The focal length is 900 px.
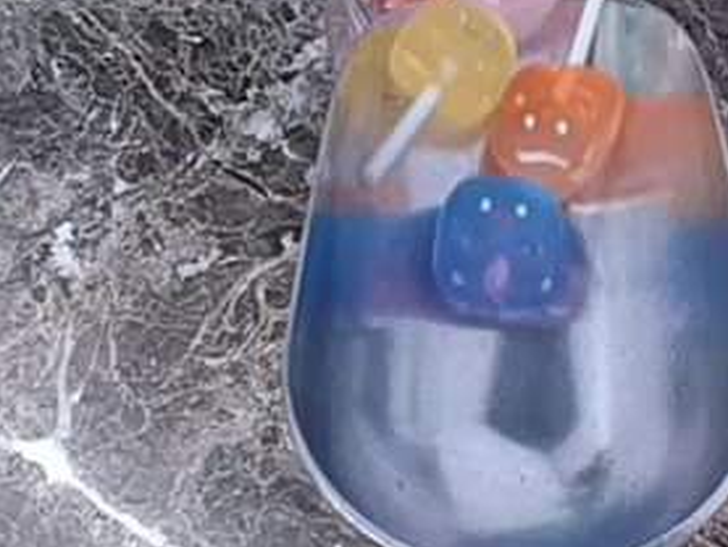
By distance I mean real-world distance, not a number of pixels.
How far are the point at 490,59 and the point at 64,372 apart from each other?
0.214 meters

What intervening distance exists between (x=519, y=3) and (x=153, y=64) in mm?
191

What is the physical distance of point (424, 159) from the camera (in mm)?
120

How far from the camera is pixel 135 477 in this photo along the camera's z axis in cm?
28.9

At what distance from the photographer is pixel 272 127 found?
0.962 ft

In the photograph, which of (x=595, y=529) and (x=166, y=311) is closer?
(x=595, y=529)

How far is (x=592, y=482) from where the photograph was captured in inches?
3.68

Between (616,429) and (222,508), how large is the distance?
21.3cm

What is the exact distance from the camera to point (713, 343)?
98mm

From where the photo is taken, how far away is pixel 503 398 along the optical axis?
0.329 feet

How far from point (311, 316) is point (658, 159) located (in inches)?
1.98

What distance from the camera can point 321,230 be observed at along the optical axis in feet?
0.375

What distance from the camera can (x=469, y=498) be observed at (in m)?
0.094

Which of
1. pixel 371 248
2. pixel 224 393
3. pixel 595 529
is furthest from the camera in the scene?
pixel 224 393

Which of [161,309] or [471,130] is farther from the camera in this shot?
[161,309]

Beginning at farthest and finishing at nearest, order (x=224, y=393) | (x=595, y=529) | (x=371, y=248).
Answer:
(x=224, y=393) > (x=371, y=248) > (x=595, y=529)

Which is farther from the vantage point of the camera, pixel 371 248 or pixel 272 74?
pixel 272 74

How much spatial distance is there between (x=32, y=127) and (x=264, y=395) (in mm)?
121

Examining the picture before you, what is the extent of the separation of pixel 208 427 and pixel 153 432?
1.9 centimetres

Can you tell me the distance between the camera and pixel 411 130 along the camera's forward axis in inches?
4.82

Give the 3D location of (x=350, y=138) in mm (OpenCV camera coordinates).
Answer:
(-2, -18, 122)

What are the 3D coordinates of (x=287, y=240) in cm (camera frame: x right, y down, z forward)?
(-2.5, -1.0, 29.1)

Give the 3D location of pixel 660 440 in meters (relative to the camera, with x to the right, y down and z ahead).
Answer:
(0.032, 0.019, 0.094)
